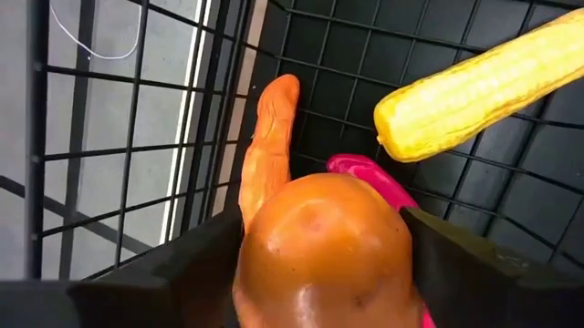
Input: How much do I need to move up or down, in my own frame, to center the gripper on the carrot?
Output: Up 0.5 inches.
Input: is the gripper right of the carrot
Return a boolean.
Output: True
Input: How far are the gripper fingertips from the round orange fruit?
Output: About 1.2 inches.
Input: After a 6.6 inches push forward along its pointing axis, is the end effector still shy of the carrot? Return a boolean.
Output: False
